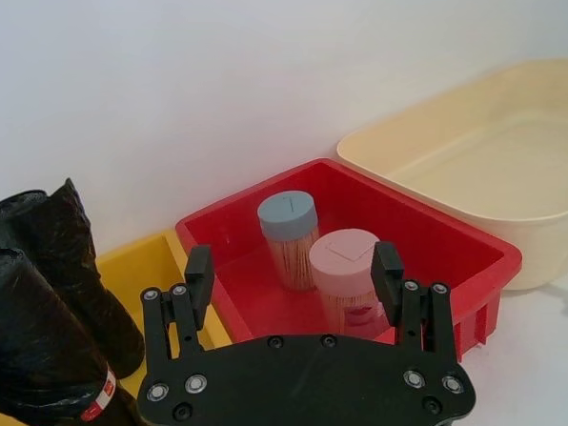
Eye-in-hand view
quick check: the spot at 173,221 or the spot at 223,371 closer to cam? the spot at 223,371
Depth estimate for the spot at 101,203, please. about 14.0 in
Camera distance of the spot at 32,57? about 11.7 in
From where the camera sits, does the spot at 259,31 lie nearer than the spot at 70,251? nope
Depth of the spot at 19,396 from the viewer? about 6.9 in
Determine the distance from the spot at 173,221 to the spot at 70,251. about 5.7 in
